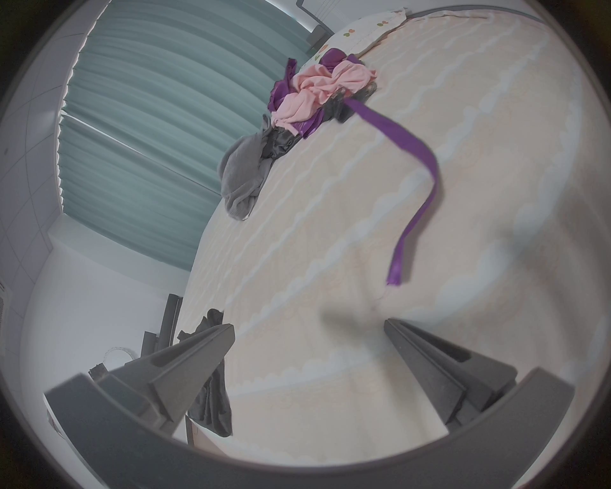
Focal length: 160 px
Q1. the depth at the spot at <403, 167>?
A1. About 11.3 cm.

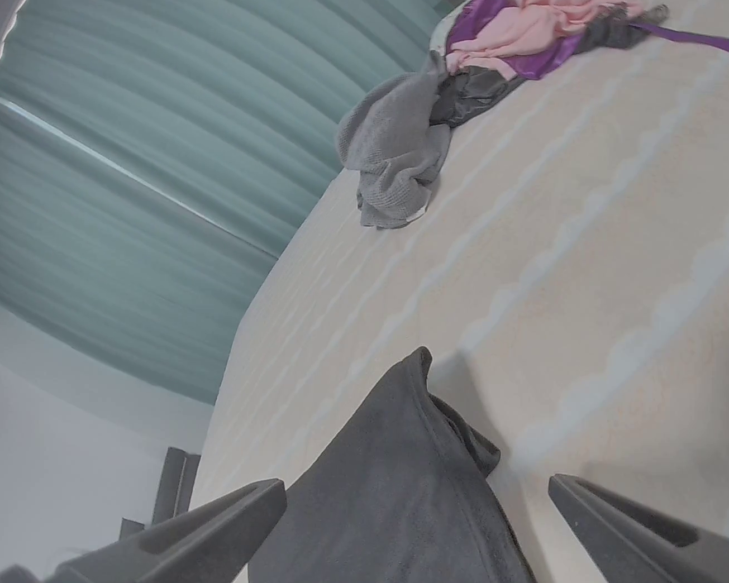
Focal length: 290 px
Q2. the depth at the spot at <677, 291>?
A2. About 7.9 cm.

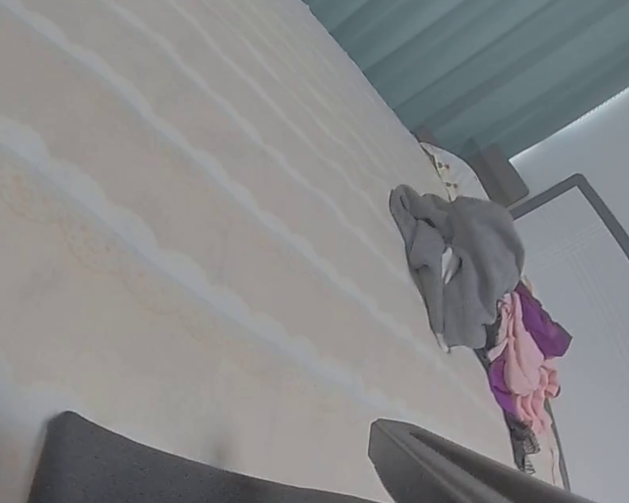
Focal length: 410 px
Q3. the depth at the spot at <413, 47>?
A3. About 148.6 cm.

